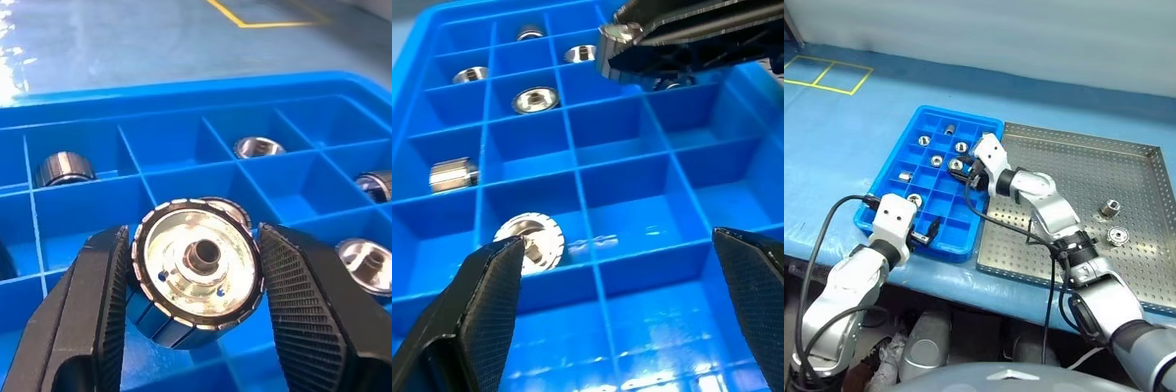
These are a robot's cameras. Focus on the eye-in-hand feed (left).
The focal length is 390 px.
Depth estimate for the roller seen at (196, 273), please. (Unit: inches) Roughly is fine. 4
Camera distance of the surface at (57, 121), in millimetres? 201
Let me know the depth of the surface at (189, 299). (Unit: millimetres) 89
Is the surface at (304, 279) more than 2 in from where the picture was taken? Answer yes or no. Yes
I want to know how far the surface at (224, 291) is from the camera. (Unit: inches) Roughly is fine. 4
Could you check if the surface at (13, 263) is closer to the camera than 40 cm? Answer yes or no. Yes
